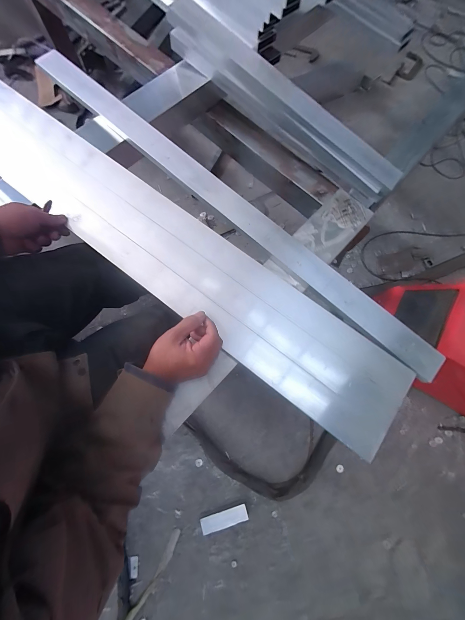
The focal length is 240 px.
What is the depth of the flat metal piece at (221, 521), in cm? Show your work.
Opposite edges: (201, 528), (247, 511)
Physical span ≈ 17.1 cm
Apparent span = √((247 - 201)² + (528 - 511)²) = 49 px
Depth = focal length × physical span / apparent span = 240 × 17.1 / 49 = 83.8 cm
